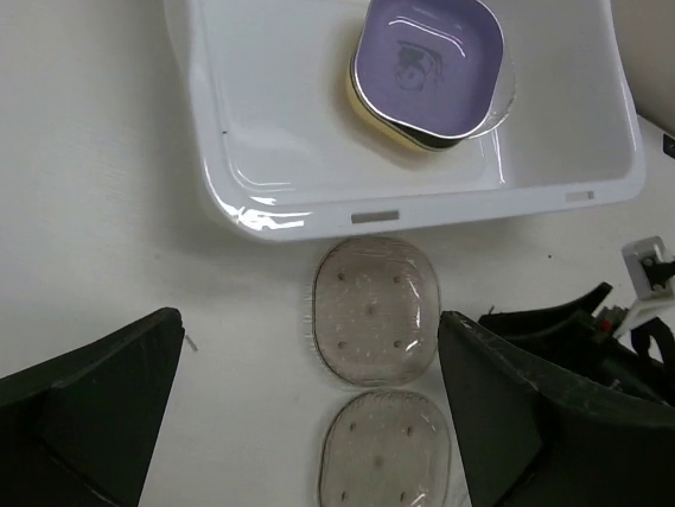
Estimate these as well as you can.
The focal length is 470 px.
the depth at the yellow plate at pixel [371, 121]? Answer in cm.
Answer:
Roughly 46.0cm.
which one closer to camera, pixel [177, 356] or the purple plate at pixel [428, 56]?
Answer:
Pixel [177, 356].
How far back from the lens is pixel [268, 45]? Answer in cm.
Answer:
Roughly 45.1cm.
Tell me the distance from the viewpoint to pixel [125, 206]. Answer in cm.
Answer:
Roughly 37.3cm.
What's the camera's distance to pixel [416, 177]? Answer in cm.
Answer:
Roughly 51.0cm.
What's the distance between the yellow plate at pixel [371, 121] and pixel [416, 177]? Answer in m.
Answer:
Roughly 0.086m.
